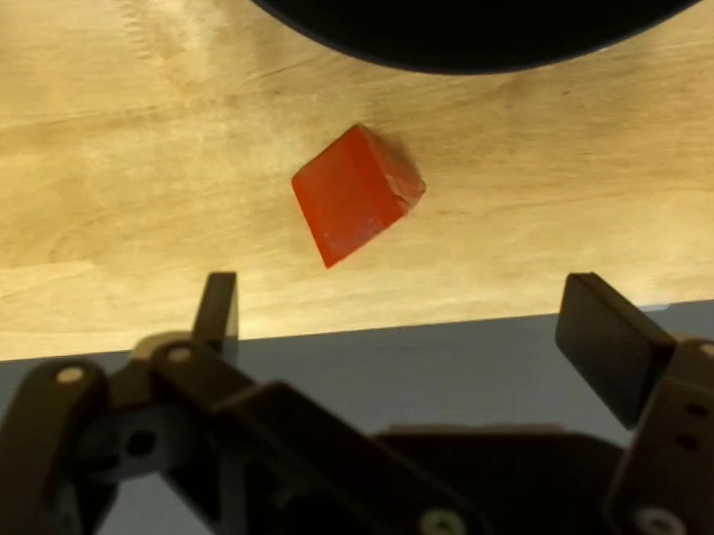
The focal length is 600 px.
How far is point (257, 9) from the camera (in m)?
0.215
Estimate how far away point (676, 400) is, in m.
0.093
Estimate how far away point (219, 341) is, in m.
0.123
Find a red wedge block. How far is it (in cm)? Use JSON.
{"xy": [347, 195], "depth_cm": 23.7}
